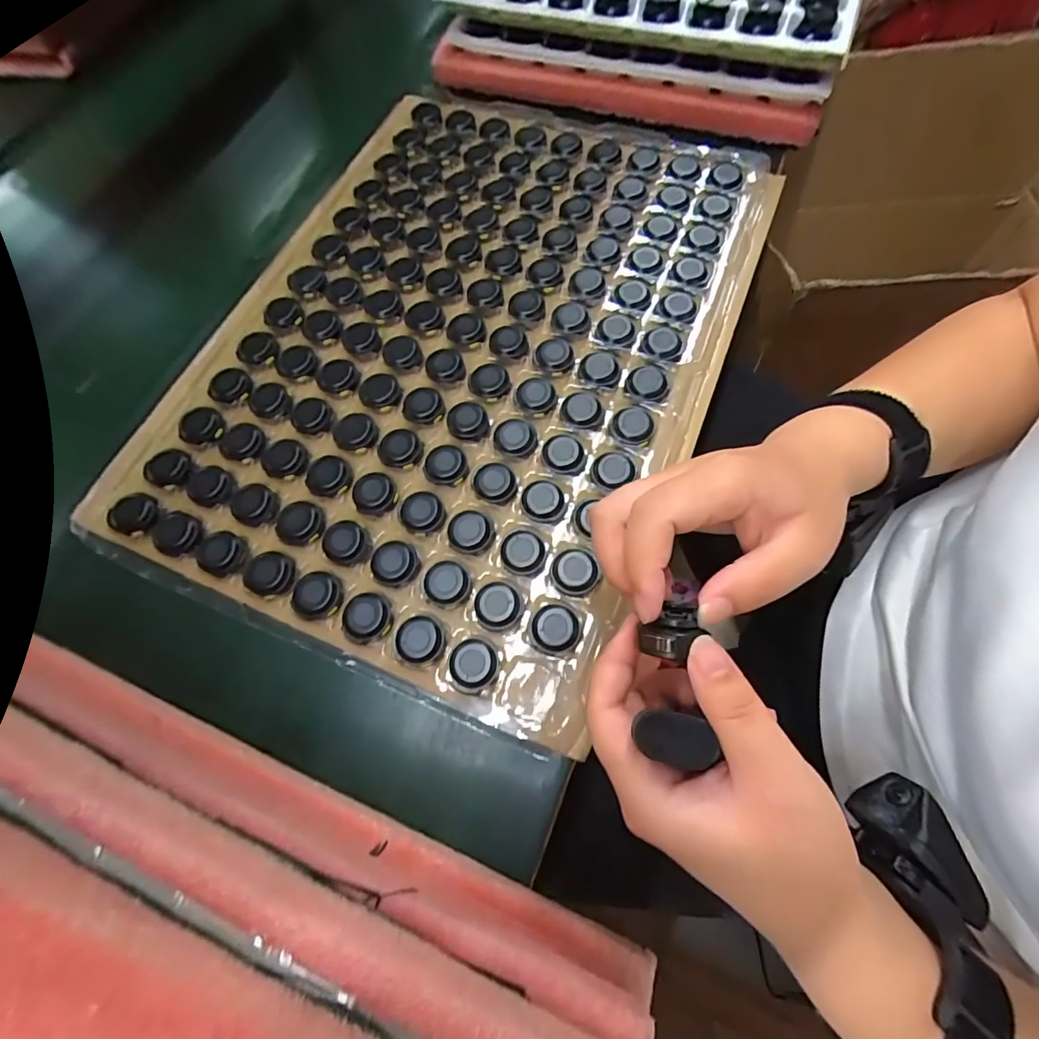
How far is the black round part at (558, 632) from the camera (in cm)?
28.0
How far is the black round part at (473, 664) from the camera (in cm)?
27.6
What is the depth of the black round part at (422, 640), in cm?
28.2
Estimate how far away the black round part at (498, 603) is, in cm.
28.7
